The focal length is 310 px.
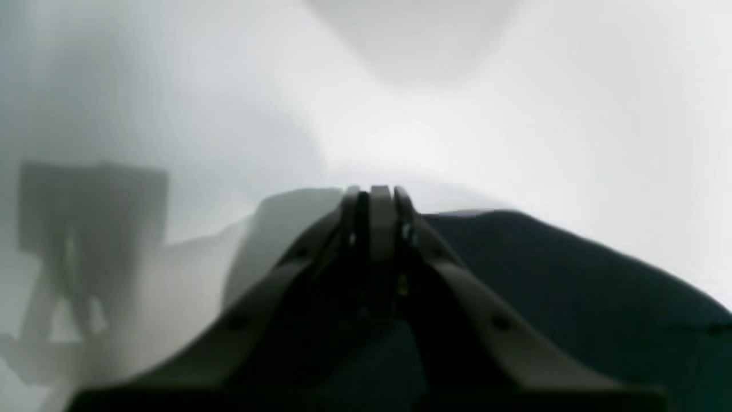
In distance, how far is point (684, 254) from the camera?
0.630ft

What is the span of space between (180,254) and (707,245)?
1.000 ft

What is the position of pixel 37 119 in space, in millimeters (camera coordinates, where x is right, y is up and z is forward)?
(-130, 35, 118)

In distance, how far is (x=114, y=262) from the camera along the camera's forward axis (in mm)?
127

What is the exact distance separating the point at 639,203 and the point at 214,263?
0.763ft

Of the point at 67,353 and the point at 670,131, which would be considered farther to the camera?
the point at 670,131

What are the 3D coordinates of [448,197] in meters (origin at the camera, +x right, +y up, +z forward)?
(0.038, 0.006, 0.155)

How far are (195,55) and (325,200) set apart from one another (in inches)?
3.16

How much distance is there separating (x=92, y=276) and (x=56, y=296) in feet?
0.050

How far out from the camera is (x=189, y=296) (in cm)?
13.4

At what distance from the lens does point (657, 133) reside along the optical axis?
181 mm

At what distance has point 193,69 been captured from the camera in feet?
0.420

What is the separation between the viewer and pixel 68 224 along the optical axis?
0.402 feet

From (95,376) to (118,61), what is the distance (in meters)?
0.130

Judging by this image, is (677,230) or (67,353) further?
(677,230)

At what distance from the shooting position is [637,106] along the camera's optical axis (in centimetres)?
17.7

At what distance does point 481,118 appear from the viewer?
0.514ft

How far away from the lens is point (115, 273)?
12.7 centimetres

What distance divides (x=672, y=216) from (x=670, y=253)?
0.023m

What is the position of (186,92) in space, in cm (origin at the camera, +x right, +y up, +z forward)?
(-7.7, 4.8, 12.8)

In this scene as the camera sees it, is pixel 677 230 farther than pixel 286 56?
Yes
